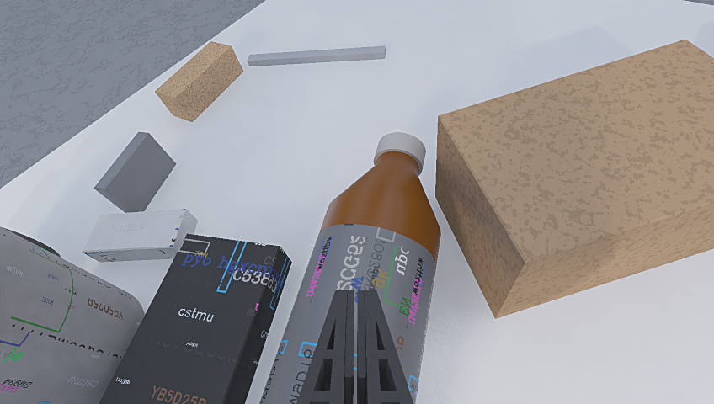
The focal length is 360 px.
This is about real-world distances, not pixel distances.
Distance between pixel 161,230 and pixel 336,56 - 21.1 cm
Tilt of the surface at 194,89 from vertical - 0 deg
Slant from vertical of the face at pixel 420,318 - 22 deg
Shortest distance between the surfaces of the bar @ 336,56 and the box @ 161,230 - 17.5 cm
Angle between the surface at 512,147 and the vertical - 90 deg
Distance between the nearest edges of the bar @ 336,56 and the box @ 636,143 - 15.7 cm
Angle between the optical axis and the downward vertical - 35 deg
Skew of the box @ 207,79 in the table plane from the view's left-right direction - 61 deg
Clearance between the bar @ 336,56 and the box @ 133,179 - 12.6 cm
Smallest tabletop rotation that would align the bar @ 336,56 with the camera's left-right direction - 8 deg
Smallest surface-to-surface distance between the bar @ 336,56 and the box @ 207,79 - 0.8 cm
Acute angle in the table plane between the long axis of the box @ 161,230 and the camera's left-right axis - 2 deg
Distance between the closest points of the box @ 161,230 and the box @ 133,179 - 0.5 cm
